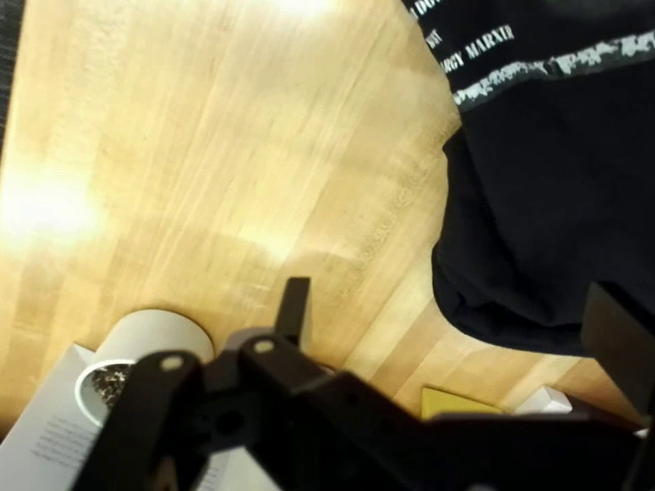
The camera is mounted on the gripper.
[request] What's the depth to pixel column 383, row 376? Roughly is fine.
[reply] It's 16 inches away.
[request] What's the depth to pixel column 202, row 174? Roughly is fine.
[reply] It's 13 inches away.
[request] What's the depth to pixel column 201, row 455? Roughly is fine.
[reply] It's 4 inches away.
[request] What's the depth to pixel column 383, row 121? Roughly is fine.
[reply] It's 12 inches away.
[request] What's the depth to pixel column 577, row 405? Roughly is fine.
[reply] It's 15 inches away.
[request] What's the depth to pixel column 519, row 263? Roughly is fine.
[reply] It's 11 inches away.
